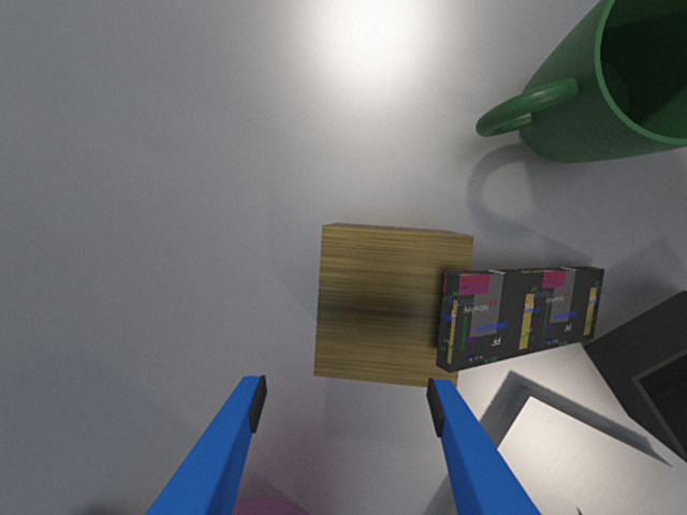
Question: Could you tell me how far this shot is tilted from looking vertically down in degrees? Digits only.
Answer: 9

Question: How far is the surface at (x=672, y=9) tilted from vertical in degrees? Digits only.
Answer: 3

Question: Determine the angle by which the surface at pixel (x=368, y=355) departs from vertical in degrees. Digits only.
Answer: 90

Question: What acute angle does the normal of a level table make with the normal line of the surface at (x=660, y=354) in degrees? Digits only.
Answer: 89

